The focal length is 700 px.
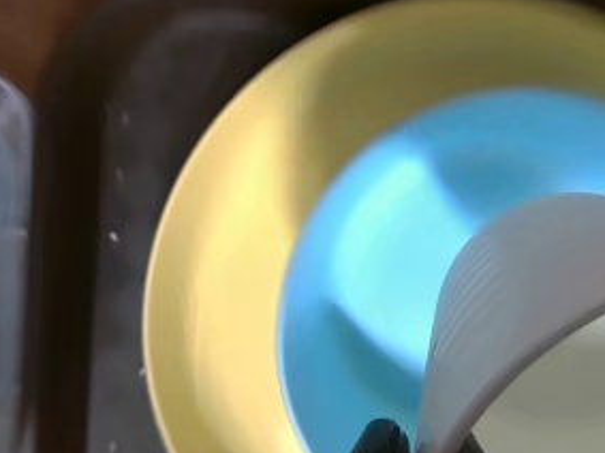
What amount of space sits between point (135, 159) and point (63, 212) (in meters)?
0.025

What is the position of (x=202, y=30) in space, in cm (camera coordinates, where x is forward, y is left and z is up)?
(21.1, 2.9, 5.8)

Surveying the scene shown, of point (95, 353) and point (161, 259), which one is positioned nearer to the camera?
point (161, 259)

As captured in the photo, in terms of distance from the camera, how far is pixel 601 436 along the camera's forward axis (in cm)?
13.8

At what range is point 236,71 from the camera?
21.2 centimetres

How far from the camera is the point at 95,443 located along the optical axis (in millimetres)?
221

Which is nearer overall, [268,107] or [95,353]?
[268,107]

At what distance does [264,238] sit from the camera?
0.207 meters

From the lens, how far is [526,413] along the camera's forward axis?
14.3 centimetres

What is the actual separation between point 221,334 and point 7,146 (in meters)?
0.079

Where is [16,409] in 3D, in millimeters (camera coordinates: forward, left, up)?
(214, 81, -52)

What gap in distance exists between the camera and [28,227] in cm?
20.8

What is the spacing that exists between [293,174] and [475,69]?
0.202 feet

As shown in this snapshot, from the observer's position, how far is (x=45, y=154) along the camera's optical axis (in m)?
0.209

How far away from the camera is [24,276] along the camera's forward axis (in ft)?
0.688

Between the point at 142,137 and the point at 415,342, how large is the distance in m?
0.102

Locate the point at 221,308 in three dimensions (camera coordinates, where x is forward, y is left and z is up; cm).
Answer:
(20.9, 2.3, -2.4)

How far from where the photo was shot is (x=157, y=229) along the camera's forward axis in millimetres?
216

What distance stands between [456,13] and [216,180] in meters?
0.082

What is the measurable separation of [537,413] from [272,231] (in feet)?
0.310
